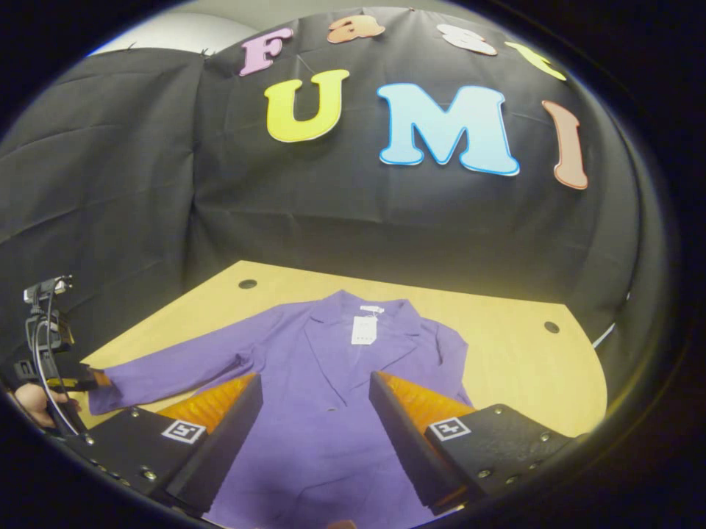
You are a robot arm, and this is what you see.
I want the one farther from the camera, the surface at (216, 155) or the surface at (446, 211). surface at (216, 155)
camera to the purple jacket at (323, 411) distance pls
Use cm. 23.8
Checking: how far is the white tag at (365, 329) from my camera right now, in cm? 42.6
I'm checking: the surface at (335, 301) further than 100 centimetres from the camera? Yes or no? No
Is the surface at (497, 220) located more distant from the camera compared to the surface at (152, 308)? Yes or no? No
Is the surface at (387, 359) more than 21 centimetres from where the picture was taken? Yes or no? Yes
